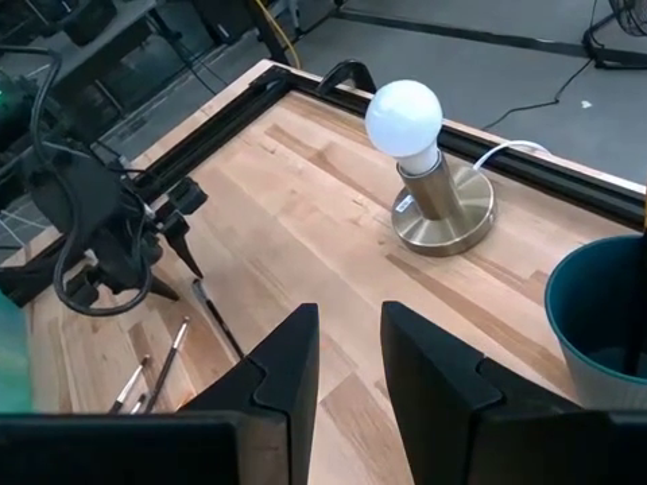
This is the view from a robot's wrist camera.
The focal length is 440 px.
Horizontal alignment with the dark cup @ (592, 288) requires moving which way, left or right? Right.
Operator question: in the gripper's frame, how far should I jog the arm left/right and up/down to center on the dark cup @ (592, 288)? Right: 14.8 cm, down: 5.7 cm.
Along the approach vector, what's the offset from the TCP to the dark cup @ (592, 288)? Approximately 12.8 cm.
